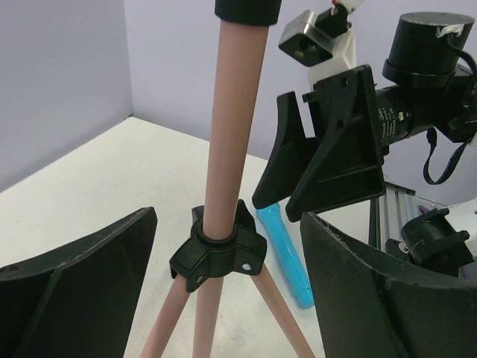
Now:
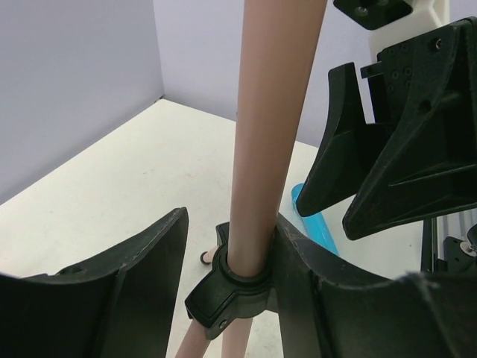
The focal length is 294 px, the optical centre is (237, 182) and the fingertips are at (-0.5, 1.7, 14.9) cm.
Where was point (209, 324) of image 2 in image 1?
[189, 275]
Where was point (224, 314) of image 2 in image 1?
[200, 268]
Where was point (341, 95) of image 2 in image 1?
[286, 115]
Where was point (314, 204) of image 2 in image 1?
[266, 200]
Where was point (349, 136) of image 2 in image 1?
[292, 147]
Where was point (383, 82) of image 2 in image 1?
[318, 105]
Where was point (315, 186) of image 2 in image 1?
[266, 186]
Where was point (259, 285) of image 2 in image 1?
[228, 245]
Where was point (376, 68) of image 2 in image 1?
[313, 95]
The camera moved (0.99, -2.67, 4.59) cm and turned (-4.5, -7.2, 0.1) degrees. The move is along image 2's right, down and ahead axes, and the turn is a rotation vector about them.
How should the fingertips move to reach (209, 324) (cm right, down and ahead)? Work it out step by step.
Same point in image 1: (189, 275)
Lens distortion: small
With the camera's turn undone = (189, 275) rotated by (4.5, 7.2, -0.1) degrees = (227, 249)
Parallax in y = 249 - 324 = -75 px
Pixels from centre = 249 - 182 = 67 px
Depth = (focal length × move down - pixels from centre × move ahead) / parallax = (294 × (-2.67) - 67 × 4.59) / (-75) = (-784.98 - 307.53) / (-75) = -1092.51 / (-75) = 14.6 cm
Right of the camera = (x - centre x) × depth / focal length = (209 - 237) × 14.6 / 294 = -1.4 cm
Down from the camera = (y - centre y) × depth / focal length = (324 - 182) × 14.6 / 294 = 7.1 cm
Offset = (right, down, depth) - fingertips = (-1.4, 7.1, 14.6) - (-0.5, 1.7, 14.9) = (-0.9, 5.4, -0.3) cm
Between the fingers? no
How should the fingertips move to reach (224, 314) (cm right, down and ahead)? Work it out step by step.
Same point in image 1: (200, 268)
Lens distortion: small
With the camera's turn undone = (200, 268) rotated by (4.5, 7.2, -0.1) degrees = (238, 243)
Parallax in y = 243 - 314 = -71 px
Pixels from centre = 243 - 182 = 61 px
Depth = (focal length × move down - pixels from centre × move ahead) / parallax = (294 × (-2.67) - 61 × 4.59) / (-71) = (-784.98 - 279.99) / (-71) = -1064.97 / (-71) = 15.0 cm
Right of the camera = (x - centre x) × depth / focal length = (224 - 237) × 15.0 / 294 = -0.7 cm
Down from the camera = (y - centre y) × depth / focal length = (314 - 182) × 15.0 / 294 = 6.7 cm
Offset = (right, down, depth) - fingertips = (-0.7, 6.7, 15.0) - (-0.5, 1.7, 14.9) = (-0.2, 5.0, 0.1) cm
Between the fingers? no
